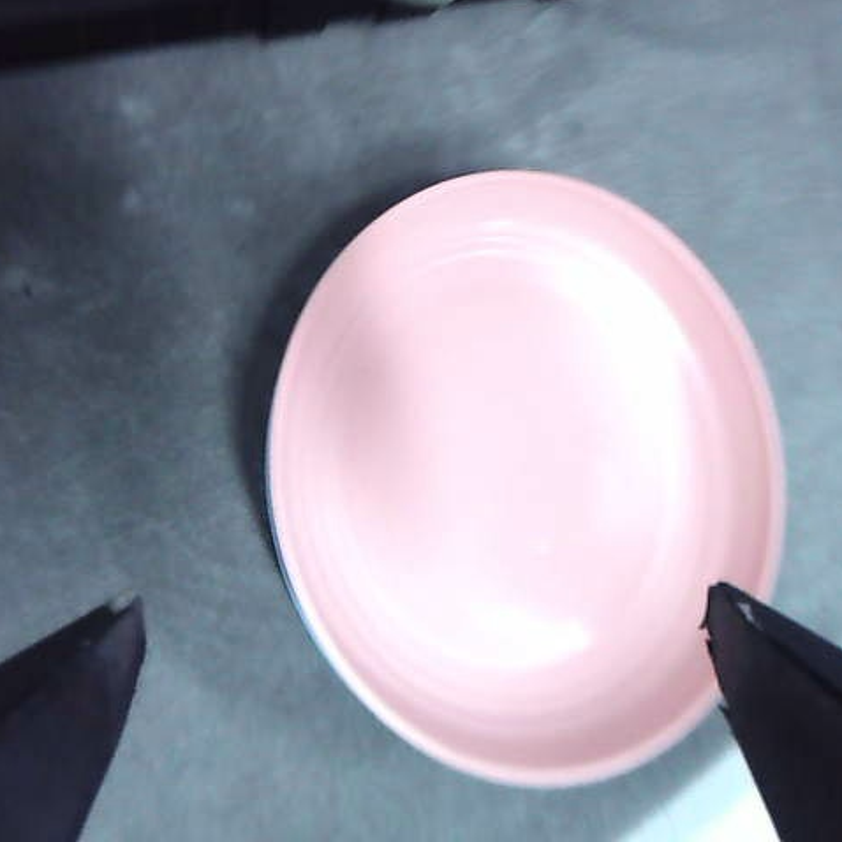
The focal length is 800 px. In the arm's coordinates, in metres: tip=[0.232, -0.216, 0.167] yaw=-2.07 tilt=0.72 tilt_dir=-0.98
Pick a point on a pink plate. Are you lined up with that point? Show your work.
Pink plate: at (527, 471)
Spot straight below the gripper: (257, 627)
Offset right in the image ≈ 0.092 m
Offset up in the image ≈ 0.055 m
Image right, in the arm's axes = (cos(yaw), sin(yaw)) = (cos(-2.07), sin(-2.07)) = (-0.479, -0.878)
Image up, in the arm's axes = (-sin(yaw), cos(yaw)) = (0.878, -0.479)
Move = offset right × image right + offset up × image up = 0.092 × (-0.479, -0.878) + 0.055 × (0.878, -0.479) = (0.004, -0.107) m
Goal = tip + move = (0.232, -0.216) + (0.004, -0.107) = (0.236, -0.323) m
Length of the move = √(0.004² + (-0.107)²) = 0.107 m
Lined up (within 0.02 m)? 0.107 ≥ 0.02, so no
